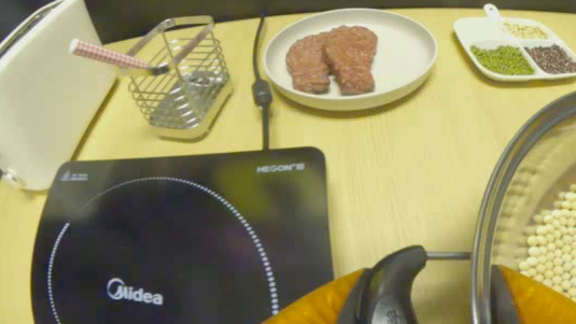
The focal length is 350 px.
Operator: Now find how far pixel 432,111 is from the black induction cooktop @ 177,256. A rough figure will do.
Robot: roughly 30 centimetres
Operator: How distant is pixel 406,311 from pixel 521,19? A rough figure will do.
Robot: roughly 55 centimetres
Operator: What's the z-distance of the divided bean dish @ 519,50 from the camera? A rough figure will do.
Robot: roughly 37 centimetres
